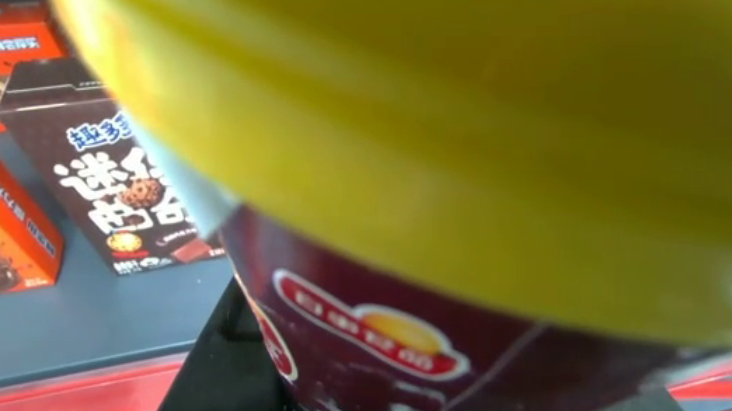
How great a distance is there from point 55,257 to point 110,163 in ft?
0.41

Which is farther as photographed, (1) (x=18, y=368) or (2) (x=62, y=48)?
(2) (x=62, y=48)

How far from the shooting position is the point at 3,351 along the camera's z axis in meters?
0.29

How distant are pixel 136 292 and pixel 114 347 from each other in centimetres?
4.0

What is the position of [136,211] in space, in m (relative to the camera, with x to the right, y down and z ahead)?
(-0.141, 0.003, 0.283)

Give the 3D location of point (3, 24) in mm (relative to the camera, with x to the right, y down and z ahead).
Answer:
(-274, -137, 352)

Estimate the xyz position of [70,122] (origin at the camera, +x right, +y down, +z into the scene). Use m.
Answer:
(-0.146, -0.041, 0.228)

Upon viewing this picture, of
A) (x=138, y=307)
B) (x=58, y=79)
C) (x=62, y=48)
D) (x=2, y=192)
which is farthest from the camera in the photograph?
(x=62, y=48)

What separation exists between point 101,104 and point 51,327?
0.17 metres

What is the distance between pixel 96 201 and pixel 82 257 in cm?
9.4

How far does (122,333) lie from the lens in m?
0.30

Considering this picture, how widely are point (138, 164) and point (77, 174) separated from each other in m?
0.03

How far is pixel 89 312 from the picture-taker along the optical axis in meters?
0.31

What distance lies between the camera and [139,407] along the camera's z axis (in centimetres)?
29.8

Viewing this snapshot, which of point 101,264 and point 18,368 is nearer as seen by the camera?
point 18,368

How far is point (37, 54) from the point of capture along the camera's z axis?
0.37 metres

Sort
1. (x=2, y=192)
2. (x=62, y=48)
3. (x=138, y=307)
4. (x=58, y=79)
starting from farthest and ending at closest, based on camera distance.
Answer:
(x=62, y=48) → (x=138, y=307) → (x=2, y=192) → (x=58, y=79)

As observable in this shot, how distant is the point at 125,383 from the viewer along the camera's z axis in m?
0.29

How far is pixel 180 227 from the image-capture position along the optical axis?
0.999 feet

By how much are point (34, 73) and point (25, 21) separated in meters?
0.18

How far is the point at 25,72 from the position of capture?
229 mm

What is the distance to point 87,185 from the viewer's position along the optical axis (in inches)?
10.18

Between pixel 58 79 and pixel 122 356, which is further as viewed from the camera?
pixel 122 356
